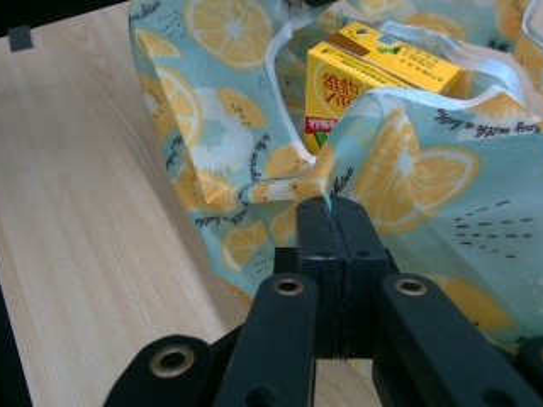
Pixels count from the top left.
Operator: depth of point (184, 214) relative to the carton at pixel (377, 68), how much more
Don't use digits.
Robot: Nine centimetres.
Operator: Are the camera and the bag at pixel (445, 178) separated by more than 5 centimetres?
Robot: Yes.
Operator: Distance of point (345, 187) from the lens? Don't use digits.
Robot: Thirteen centimetres.
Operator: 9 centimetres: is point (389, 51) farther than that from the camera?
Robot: Yes.
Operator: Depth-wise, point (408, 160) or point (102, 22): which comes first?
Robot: Point (408, 160).
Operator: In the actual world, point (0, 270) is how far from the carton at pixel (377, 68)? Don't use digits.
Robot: Twenty-five centimetres.
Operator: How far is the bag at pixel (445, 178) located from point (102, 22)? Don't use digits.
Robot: Forty-four centimetres.
